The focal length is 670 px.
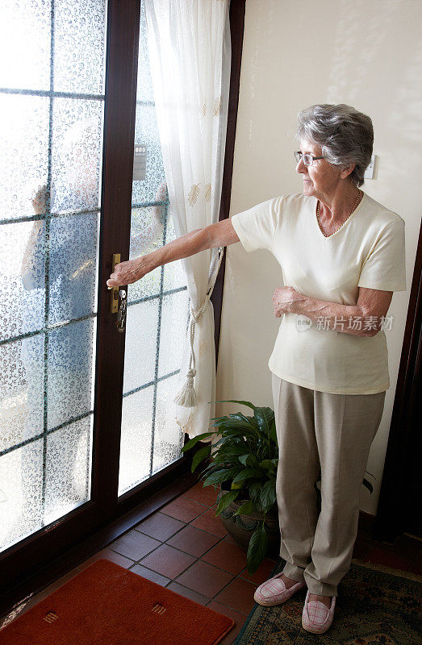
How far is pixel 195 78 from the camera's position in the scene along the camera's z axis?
2699mm

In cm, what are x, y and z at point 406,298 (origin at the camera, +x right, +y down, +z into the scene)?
(79, -10, 273)

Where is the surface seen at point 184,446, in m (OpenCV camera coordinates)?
(-0.12, 0.56, 3.04)

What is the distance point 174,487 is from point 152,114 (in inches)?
67.8

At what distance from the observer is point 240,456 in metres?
2.72

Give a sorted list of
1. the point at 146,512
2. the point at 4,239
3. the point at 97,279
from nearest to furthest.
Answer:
the point at 4,239 → the point at 97,279 → the point at 146,512

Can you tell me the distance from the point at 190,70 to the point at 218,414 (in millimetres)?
1633

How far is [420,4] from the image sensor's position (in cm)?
251

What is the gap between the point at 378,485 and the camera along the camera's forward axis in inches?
117

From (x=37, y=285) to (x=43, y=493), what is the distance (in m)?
0.81

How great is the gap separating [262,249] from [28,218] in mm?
1220

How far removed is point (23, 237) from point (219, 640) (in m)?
1.50

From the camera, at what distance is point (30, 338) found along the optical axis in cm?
228

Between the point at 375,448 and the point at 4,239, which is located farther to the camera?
the point at 375,448

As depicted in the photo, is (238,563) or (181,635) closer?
(181,635)

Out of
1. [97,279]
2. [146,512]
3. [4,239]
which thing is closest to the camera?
[4,239]

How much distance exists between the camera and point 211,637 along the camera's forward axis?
229cm

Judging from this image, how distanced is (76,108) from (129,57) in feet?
1.02

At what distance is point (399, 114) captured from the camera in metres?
2.62

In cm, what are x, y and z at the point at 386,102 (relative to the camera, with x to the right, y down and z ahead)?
(69, -86, 264)

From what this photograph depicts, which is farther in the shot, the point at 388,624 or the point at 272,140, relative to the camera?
the point at 272,140

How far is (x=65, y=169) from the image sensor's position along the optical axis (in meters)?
2.26

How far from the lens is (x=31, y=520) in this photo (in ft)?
8.17
